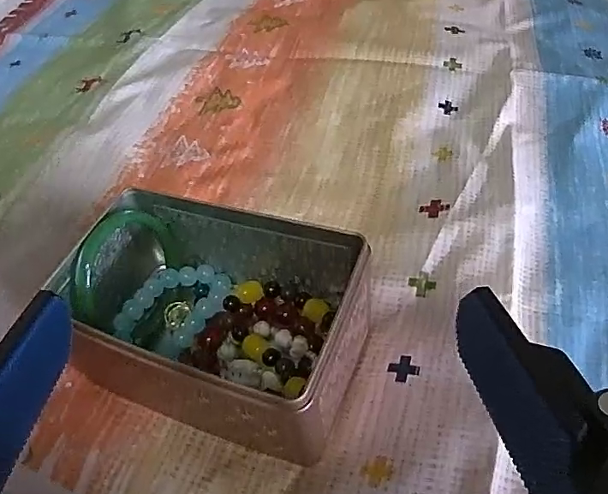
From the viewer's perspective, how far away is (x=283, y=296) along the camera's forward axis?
0.29 metres

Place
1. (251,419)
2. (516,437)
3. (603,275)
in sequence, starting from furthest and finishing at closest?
1. (603,275)
2. (251,419)
3. (516,437)

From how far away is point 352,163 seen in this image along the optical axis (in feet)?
1.21

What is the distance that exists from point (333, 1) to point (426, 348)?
40.7cm

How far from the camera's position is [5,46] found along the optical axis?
532 mm

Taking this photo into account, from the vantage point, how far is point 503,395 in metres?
0.10

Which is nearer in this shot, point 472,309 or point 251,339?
point 472,309

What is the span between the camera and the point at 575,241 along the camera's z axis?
1.017 ft

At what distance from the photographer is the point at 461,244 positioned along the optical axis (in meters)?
0.31

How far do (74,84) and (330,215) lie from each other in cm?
29.9

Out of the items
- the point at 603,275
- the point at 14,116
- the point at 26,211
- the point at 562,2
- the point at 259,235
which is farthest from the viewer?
the point at 562,2

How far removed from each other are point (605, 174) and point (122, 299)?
0.34 meters

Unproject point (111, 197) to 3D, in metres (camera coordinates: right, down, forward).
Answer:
(-0.138, -0.033, 0.361)

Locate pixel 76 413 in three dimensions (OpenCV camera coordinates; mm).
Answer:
(-120, 94, 257)

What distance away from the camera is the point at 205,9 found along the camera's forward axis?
0.54 m

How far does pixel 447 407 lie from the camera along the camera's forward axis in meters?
0.24

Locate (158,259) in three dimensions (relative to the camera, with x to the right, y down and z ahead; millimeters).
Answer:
(-87, 9, 310)

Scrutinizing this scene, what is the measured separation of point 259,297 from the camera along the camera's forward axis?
28.8 cm

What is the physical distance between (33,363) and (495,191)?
309 mm

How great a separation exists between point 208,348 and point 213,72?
27.8 cm

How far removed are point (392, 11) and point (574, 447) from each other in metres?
0.51

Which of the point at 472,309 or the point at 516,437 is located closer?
the point at 516,437

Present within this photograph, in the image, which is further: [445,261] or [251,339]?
[445,261]
